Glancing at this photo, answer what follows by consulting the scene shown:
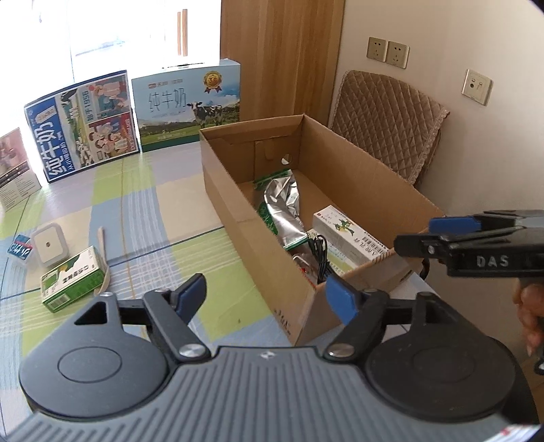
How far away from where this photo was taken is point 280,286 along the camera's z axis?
0.789 ft

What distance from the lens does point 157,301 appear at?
3.40 inches

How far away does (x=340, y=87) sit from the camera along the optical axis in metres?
0.832

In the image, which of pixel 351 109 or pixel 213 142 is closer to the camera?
pixel 213 142

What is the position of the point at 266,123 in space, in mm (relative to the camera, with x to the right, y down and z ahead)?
(-3, -171, 438)

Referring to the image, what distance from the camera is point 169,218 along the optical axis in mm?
421

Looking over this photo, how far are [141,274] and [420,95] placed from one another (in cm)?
82.1

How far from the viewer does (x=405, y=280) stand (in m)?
0.333

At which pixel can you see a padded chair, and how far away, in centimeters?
(391,119), 70.2 centimeters

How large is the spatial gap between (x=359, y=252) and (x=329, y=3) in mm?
901

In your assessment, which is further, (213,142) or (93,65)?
(93,65)

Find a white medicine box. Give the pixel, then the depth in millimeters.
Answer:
[350,238], 330 millimeters

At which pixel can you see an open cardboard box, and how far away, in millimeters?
(224, 176), 309 millimeters

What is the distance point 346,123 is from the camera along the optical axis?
860mm

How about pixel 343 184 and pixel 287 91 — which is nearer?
pixel 343 184

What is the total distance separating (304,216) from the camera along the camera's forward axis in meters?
0.441

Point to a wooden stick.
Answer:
(104, 251)

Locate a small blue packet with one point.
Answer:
(19,250)

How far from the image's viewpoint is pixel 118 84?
44.5 centimetres

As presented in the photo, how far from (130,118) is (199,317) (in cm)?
49.5

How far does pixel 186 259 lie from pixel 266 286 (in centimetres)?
14.3

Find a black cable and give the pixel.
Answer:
(319, 255)

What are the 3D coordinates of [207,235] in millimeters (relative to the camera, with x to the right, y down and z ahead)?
(-97, 29, 399)
